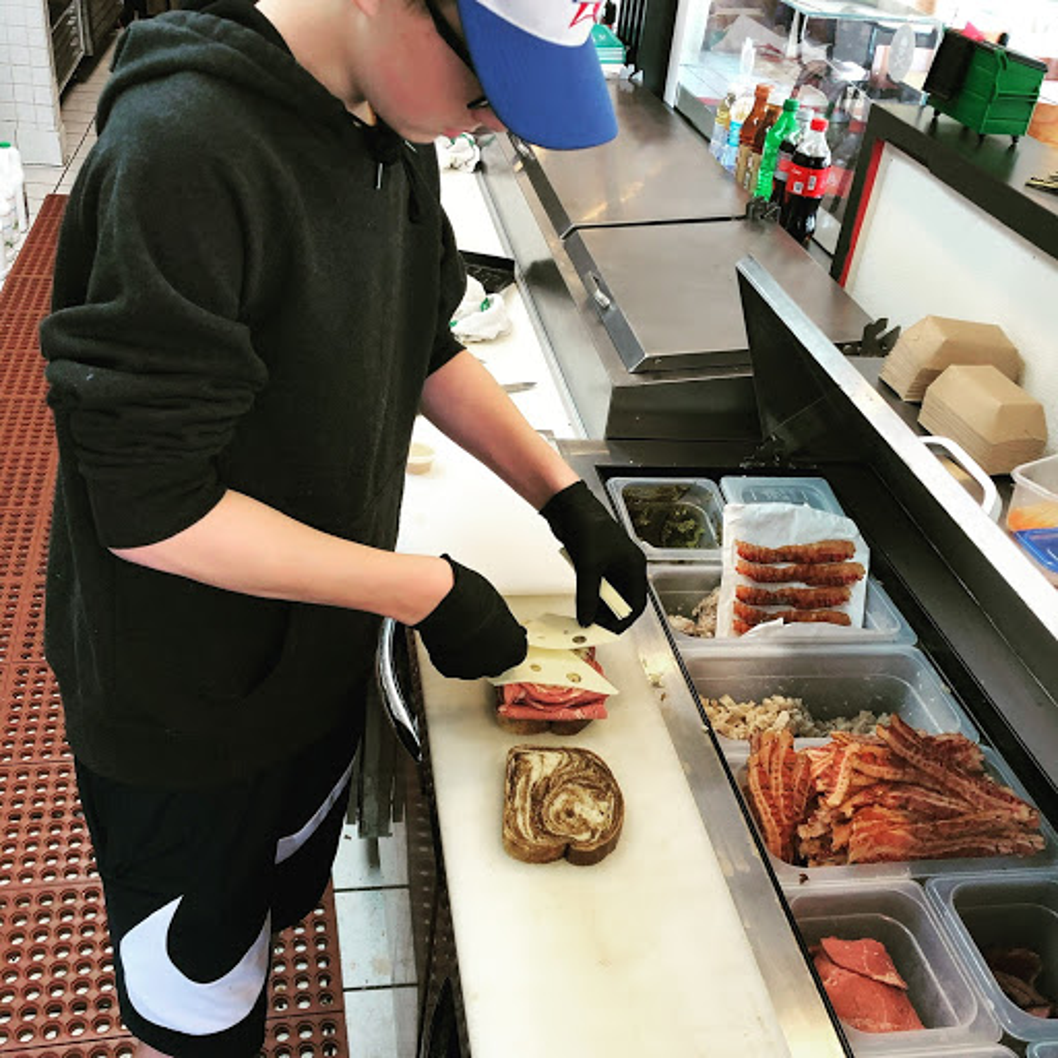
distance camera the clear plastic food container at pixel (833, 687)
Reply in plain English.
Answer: 2.08 metres or so.
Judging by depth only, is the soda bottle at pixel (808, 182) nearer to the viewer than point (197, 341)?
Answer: no
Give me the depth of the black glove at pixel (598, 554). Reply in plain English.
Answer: Around 1.89 metres.
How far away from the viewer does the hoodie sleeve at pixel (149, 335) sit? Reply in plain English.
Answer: That's 1.47 metres.
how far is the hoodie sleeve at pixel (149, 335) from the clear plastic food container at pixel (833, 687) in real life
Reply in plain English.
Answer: Estimated: 1.00 metres.
